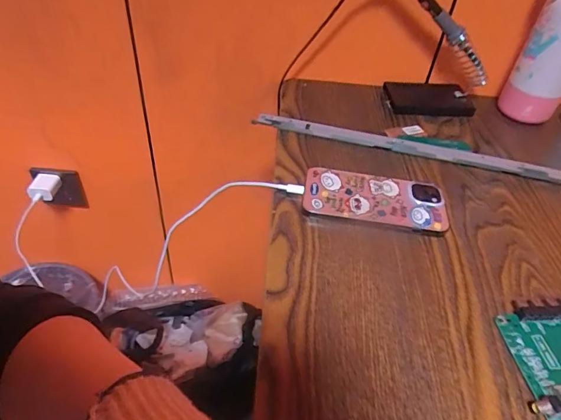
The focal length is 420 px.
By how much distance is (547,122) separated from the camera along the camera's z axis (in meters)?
0.56

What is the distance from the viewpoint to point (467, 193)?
452 millimetres

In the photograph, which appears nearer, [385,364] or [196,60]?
[385,364]

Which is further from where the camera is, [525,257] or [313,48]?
[313,48]

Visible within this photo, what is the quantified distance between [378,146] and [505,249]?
0.18 m

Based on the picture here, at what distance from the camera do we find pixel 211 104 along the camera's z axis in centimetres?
66.7

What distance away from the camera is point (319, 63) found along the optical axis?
582mm

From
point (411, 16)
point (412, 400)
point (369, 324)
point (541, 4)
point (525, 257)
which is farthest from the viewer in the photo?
point (411, 16)

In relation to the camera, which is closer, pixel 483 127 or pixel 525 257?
pixel 525 257

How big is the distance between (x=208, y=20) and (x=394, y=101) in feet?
0.84

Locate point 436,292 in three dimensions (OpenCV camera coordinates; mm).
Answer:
(135, 71, 360)

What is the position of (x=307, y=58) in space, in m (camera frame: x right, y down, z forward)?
(0.037, -0.204, 0.561)

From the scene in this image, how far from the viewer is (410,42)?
595 mm

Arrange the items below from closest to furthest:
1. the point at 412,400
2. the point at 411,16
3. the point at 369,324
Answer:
the point at 412,400
the point at 369,324
the point at 411,16

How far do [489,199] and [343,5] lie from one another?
10.70 inches

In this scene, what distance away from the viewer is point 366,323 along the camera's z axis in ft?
1.10

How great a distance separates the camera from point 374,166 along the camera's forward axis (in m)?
0.48

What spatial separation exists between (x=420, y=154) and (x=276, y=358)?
30.0cm

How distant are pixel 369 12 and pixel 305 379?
43.6cm

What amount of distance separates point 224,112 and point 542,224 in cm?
47.9

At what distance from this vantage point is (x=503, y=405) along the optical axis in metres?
0.29

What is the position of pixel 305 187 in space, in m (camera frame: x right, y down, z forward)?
(0.026, -0.023, 0.429)

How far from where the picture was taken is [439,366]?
1.028ft
